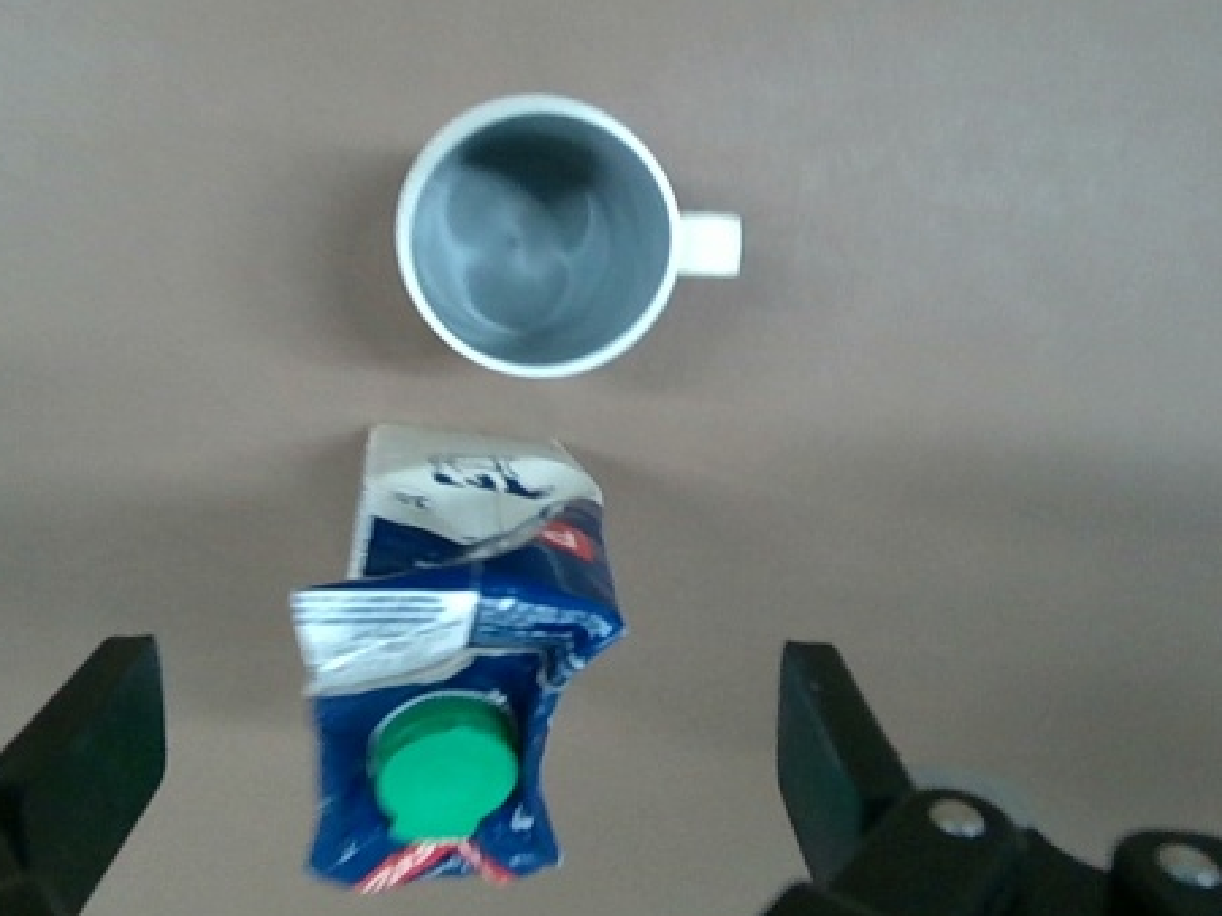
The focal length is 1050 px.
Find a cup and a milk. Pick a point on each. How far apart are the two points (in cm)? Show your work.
Cup: at (535, 231), depth ≈ 39.4 cm
Milk: at (451, 711), depth ≈ 21.4 cm
Offset across the image ≈ 11.3 cm
Depth offset = 39.4 - 21.4 = 18.0 cm
Distance = √(offset across the image² + depth offset²) = √(11.3² + 18.0²) = 21.3 cm
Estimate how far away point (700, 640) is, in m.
0.413
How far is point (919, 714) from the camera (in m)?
0.423
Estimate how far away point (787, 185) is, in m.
0.403
